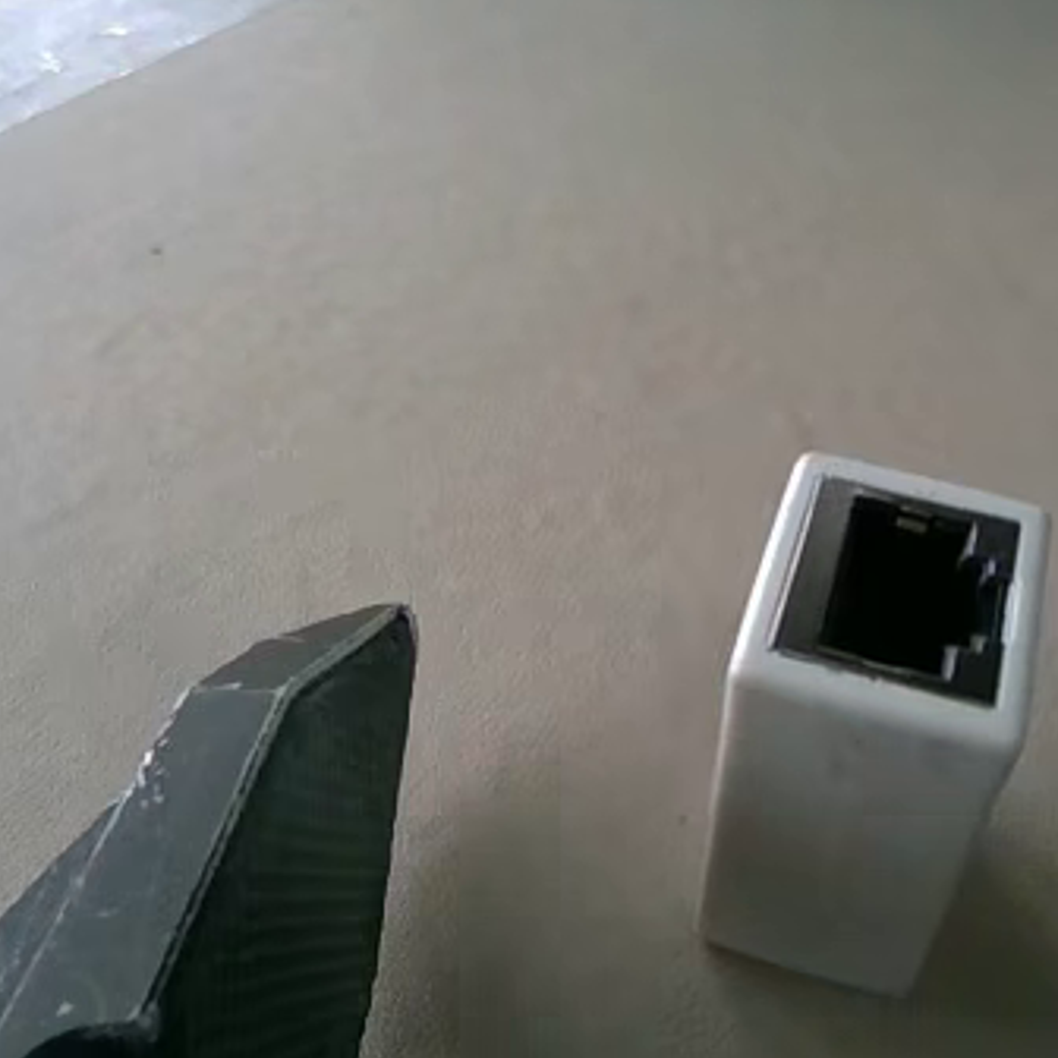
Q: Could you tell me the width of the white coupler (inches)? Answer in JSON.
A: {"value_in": 0.7}
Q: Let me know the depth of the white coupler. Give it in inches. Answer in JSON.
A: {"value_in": 3.0}
